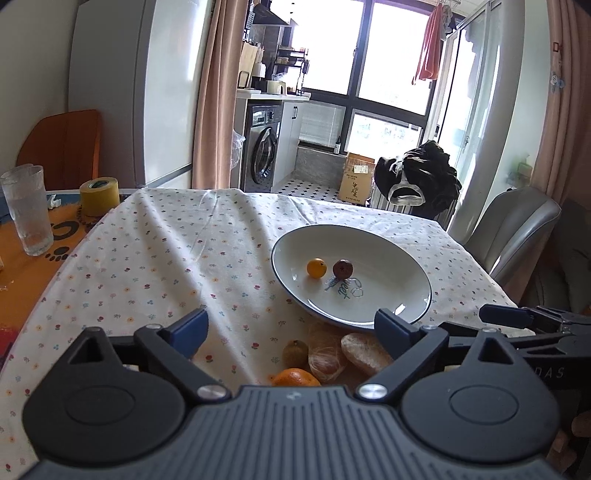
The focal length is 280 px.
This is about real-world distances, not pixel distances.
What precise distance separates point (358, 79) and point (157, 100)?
88.91 inches

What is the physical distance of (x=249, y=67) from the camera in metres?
1.485

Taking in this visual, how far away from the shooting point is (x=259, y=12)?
1.415 meters

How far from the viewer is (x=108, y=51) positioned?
2.159 feet

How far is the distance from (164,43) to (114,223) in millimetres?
775

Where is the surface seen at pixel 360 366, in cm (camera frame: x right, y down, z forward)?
(6.0, 10.6, 21.9)

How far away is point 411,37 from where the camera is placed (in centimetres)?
191.7

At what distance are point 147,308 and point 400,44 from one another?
2951mm

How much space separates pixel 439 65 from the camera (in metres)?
1.543

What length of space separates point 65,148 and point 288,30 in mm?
2586

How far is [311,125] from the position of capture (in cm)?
277.8

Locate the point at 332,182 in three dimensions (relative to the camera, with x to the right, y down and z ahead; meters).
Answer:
(0.427, -0.679, 2.851)

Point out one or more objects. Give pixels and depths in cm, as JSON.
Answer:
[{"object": "plate", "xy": [388, 295], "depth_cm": 34.6}, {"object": "counter", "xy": [155, 266], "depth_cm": 32.4}, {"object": "brown fruit", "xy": [296, 353], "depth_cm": 23.2}, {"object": "red fruit", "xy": [342, 268], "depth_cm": 35.1}]

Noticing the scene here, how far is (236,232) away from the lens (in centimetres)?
42.9

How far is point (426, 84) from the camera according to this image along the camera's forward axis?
6.952ft

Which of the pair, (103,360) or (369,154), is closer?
(103,360)

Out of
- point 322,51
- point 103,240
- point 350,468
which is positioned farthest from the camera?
point 322,51

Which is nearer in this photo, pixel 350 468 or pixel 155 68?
pixel 350 468
